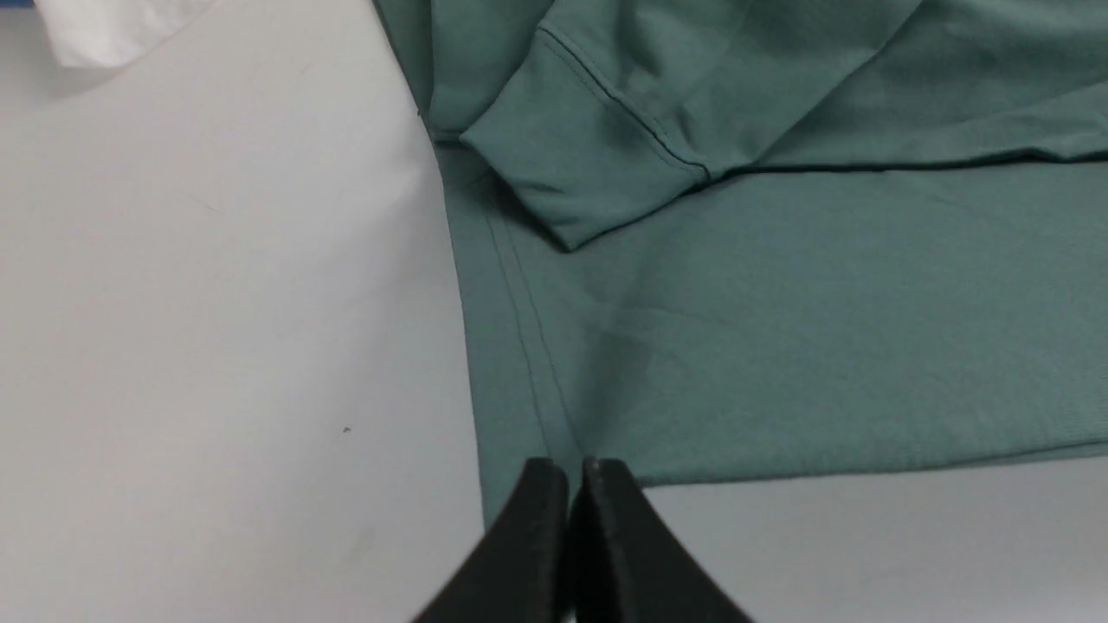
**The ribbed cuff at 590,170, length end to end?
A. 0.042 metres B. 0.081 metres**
B

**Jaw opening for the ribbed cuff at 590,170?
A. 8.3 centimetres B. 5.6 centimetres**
B

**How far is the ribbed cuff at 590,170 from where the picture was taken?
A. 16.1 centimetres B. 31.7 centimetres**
B

